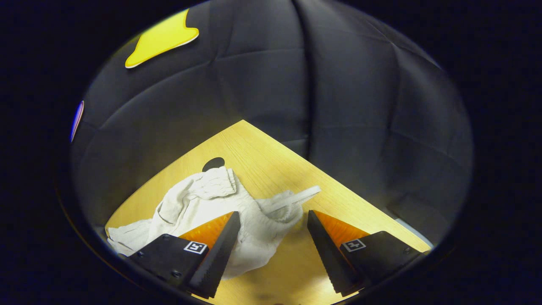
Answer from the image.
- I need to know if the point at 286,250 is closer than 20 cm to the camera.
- Yes.
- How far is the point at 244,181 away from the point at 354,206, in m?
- 0.151 m.
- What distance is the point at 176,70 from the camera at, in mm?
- 143 mm.
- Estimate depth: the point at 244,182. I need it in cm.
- 19.0 cm.
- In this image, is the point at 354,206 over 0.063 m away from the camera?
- Yes.
